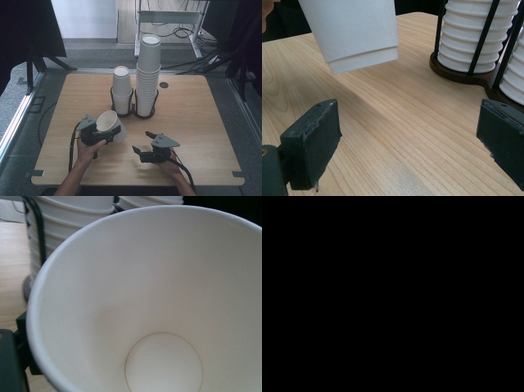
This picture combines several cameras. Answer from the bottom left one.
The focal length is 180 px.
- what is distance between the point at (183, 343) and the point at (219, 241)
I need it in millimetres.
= 78
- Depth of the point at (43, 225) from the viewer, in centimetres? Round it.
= 17
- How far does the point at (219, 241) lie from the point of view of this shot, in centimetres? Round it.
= 9
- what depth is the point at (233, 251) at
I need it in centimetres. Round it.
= 8
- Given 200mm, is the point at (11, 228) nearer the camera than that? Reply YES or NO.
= NO.
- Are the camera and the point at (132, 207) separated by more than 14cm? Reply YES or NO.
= YES.
